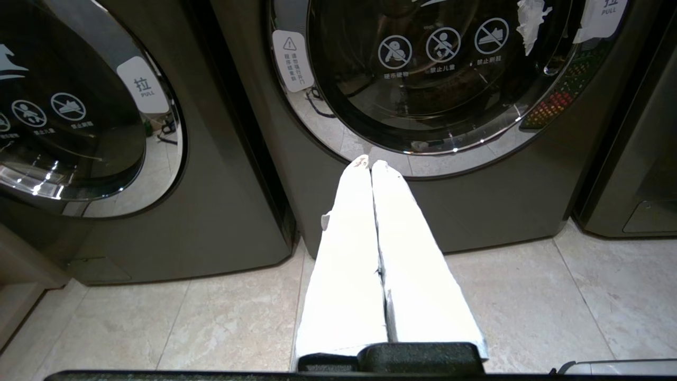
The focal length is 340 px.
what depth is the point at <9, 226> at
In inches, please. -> Roughly 31.4 inches.
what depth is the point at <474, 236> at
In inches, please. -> Roughly 34.4 inches.
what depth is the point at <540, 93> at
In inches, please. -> Roughly 23.8 inches.
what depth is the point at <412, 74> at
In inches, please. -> Roughly 22.6 inches.
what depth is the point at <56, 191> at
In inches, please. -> Roughly 27.2 inches.
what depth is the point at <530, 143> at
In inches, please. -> Roughly 26.6 inches.
